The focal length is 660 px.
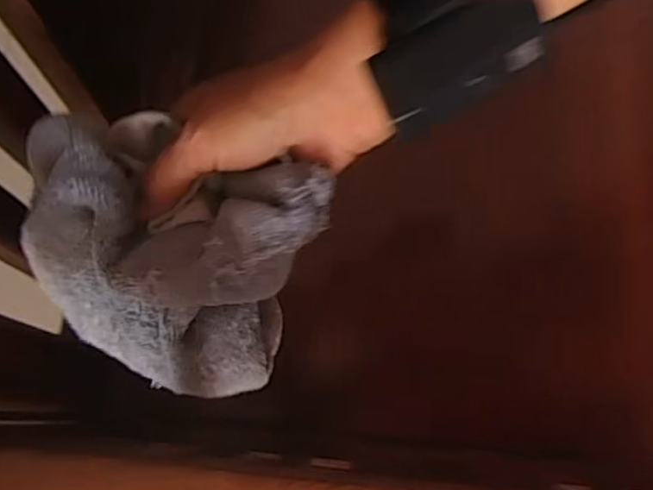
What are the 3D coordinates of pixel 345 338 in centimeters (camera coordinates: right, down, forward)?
(2.2, 10.8, 75.9)

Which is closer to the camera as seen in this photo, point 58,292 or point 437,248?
point 58,292

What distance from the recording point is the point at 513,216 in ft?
2.418

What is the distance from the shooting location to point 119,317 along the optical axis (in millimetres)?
331

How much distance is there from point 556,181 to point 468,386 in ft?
0.793

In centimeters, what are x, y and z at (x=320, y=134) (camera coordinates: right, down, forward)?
(-0.3, -5.1, 30.1)

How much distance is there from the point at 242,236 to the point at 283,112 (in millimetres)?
58

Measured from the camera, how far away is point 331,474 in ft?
0.763

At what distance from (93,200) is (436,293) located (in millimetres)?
516

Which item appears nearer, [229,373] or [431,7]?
[431,7]

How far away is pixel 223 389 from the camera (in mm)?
354

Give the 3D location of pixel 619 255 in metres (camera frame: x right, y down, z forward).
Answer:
(0.309, 0.011, 0.694)

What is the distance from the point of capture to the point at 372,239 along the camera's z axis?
0.771 metres

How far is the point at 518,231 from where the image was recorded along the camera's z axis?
28.95 inches

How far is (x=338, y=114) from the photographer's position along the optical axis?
11.57 inches

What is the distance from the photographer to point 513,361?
707mm

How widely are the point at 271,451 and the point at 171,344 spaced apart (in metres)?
0.221

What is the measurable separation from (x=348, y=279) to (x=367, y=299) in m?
0.032

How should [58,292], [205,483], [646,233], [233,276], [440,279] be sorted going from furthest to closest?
[440,279]
[646,233]
[58,292]
[233,276]
[205,483]

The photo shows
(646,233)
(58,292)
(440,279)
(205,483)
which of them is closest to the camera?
(205,483)

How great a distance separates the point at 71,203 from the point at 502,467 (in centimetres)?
39.1

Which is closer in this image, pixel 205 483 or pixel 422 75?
pixel 205 483

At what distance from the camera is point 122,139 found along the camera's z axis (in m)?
0.324
